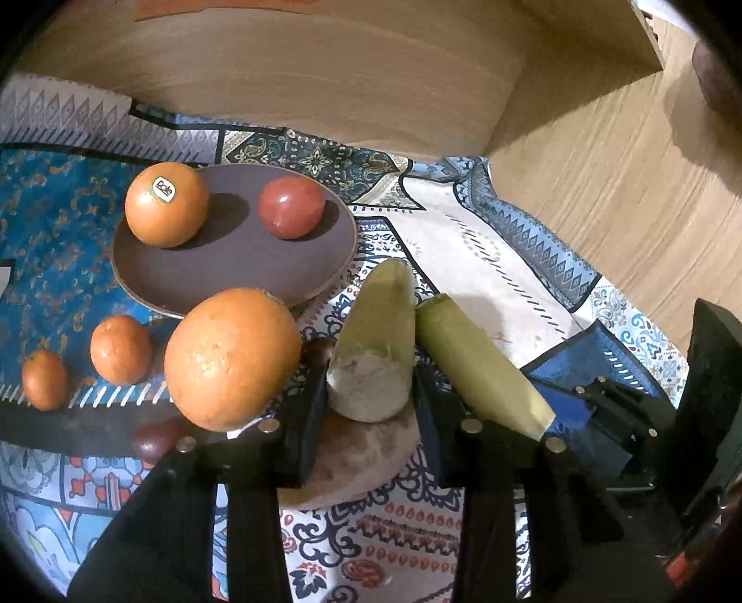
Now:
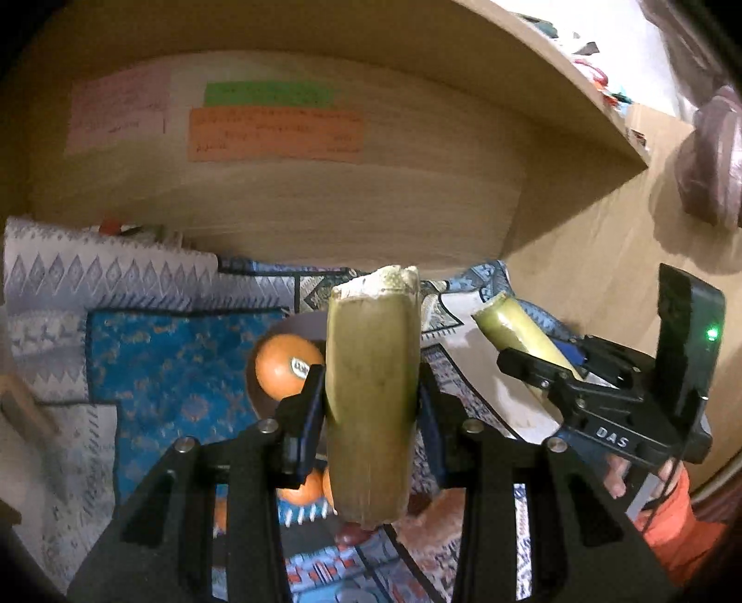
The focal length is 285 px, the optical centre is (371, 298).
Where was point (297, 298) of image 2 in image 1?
[218, 154]
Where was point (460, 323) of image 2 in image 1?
[421, 208]
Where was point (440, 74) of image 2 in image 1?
out of view
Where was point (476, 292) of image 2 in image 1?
[448, 187]
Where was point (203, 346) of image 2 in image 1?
[98, 194]
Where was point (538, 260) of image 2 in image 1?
[528, 158]
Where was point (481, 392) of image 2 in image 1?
[432, 278]
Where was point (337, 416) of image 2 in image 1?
moved
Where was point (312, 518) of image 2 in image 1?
[126, 405]
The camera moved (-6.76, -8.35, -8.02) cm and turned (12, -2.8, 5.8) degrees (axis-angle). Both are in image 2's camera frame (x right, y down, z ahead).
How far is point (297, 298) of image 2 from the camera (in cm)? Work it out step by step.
Same point in image 1: (218, 154)
Lens distortion: too large to triangulate
Depth by eye ≈ 36.0 cm
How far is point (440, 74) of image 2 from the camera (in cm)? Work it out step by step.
Same point in image 1: out of view, so can't triangulate
Depth by eye ≈ 25.1 cm
